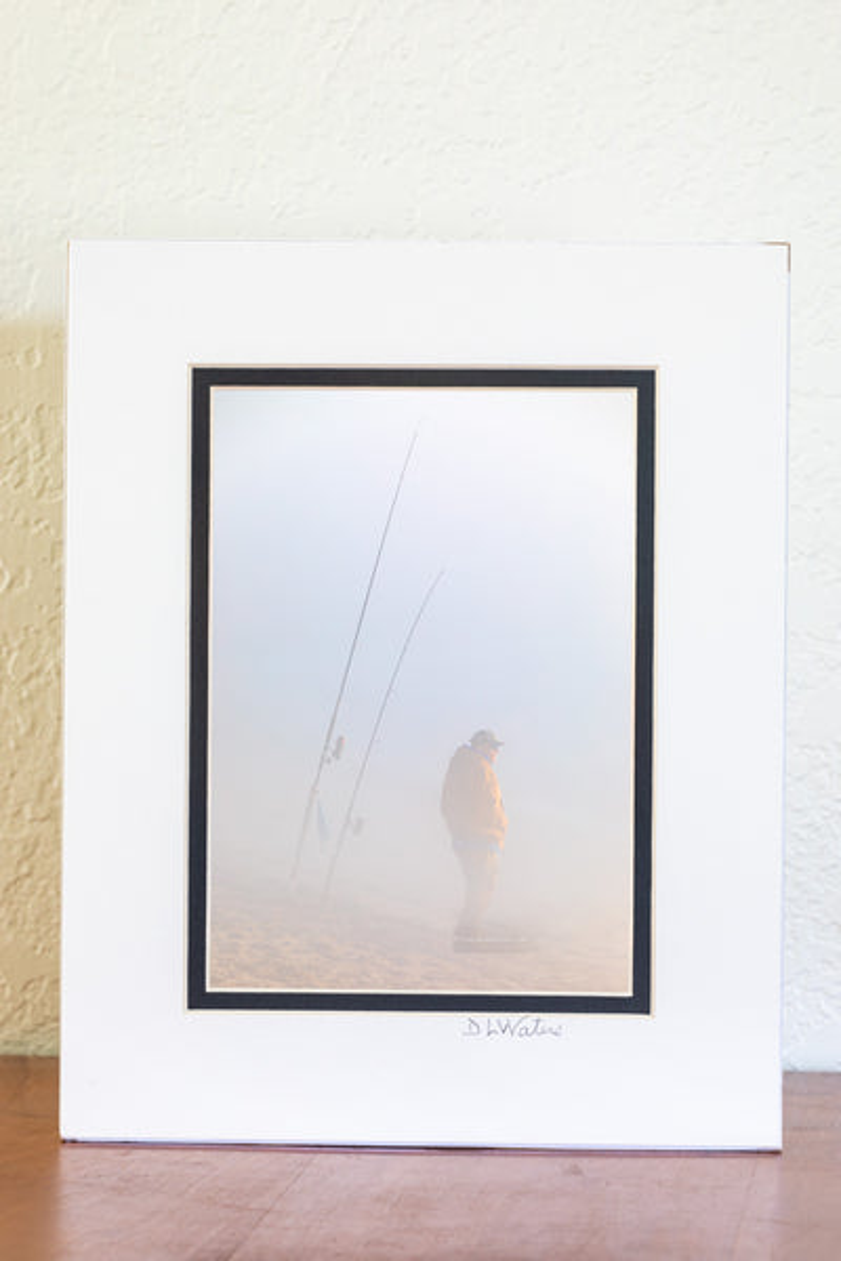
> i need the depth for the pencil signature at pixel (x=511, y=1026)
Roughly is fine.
0.56 m
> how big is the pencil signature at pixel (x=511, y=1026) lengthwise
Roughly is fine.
0.03 m
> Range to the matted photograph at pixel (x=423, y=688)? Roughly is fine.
0.57 m
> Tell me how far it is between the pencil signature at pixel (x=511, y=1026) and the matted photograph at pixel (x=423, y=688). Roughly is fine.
0.10 m
